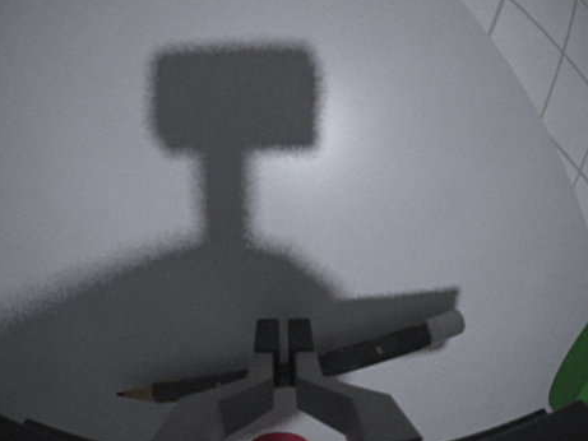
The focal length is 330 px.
[request] How do the pencil near (328, 360) and the spot at (95, 116) compare, which is closer to the camera?
[reply] the spot at (95, 116)
[request] Say which is nearer to the lens: the spot at (431, 87) or the spot at (80, 343).
[reply] the spot at (431, 87)
[request] Let me check the distance from the pencil near (328, 360) to the spot at (431, 87). Give it in m.
[reply] 0.098 meters
[request] From the camera's point of view, which is nearer: the spot at (485, 366) or the spot at (325, 272)?
[reply] the spot at (325, 272)
[request] What's the range from the camera to the spot at (157, 330)? Give it in m.
[reply] 0.111 meters
[request] Distance between the spot at (485, 366) and the spot at (360, 241) please
Give it in m.
[reply] 0.099 meters
[request] Quick check: how far is the spot at (80, 343) from the spot at (95, 116)? Give it in m.
[reply] 0.095 meters
